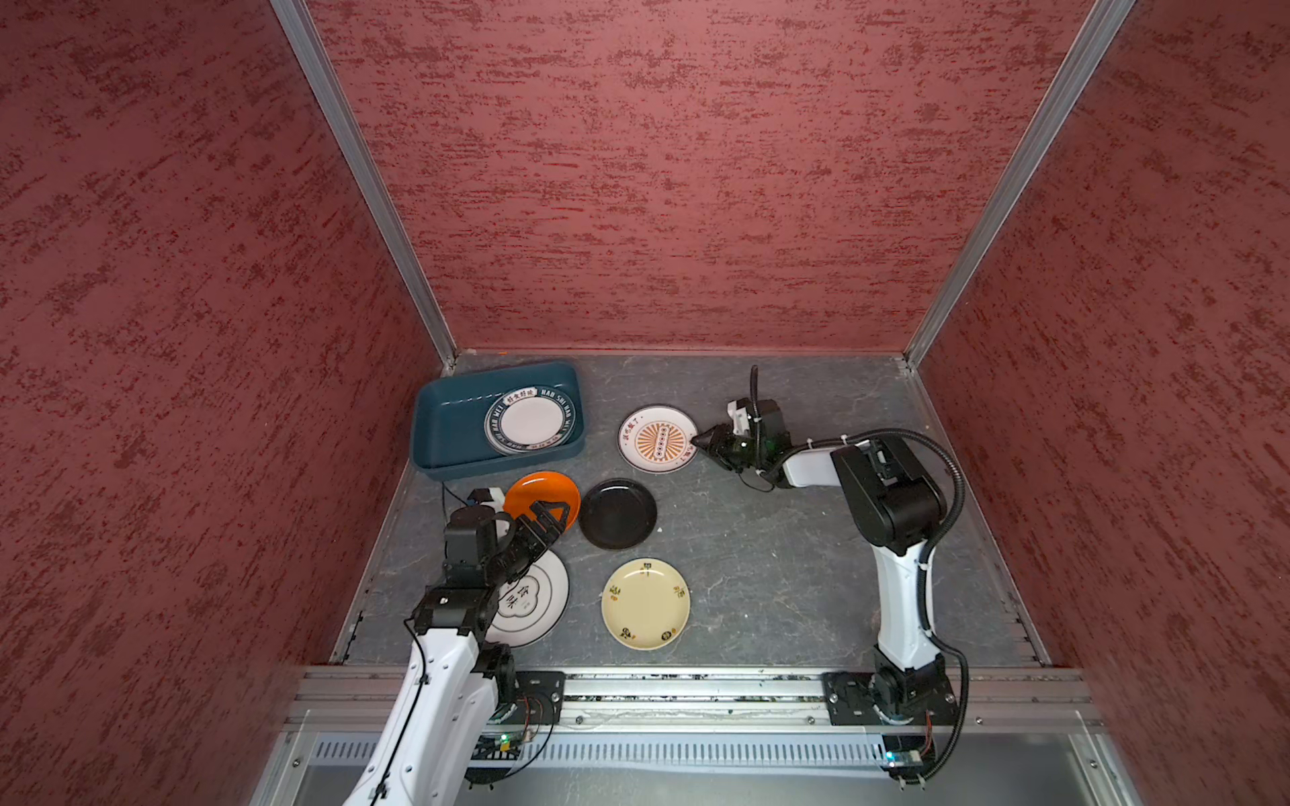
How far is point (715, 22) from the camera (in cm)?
73.9
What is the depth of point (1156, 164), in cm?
67.4
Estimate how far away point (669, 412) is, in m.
1.115
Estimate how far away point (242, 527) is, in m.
0.653
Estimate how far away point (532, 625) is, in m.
0.818
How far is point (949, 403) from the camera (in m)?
1.149
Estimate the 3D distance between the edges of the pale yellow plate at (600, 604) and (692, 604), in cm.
15.8
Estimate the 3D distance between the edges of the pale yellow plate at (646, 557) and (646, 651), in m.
0.154
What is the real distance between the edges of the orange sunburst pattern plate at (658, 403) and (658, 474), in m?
0.172
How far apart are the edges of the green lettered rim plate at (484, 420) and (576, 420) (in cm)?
19.7
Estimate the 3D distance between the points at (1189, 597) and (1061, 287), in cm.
49.3
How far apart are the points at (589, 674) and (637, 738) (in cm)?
11.8
